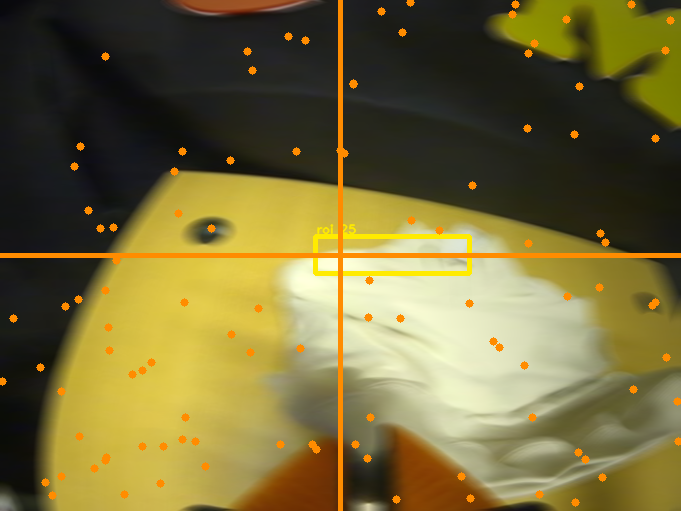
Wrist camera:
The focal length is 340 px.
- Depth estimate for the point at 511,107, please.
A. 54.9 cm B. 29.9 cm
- B. 29.9 cm
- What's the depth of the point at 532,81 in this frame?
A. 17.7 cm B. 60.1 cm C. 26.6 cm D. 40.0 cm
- C. 26.6 cm
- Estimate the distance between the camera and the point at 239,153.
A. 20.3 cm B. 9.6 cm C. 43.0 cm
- C. 43.0 cm
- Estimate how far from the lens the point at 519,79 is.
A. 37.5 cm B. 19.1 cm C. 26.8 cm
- C. 26.8 cm
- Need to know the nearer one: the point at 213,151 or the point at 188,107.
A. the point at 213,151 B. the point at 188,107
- B. the point at 188,107
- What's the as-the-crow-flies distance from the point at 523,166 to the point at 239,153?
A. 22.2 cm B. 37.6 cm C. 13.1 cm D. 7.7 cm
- B. 37.6 cm
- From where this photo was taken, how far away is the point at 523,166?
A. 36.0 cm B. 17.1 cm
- A. 36.0 cm
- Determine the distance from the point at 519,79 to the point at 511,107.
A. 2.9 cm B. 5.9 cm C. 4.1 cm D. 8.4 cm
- C. 4.1 cm
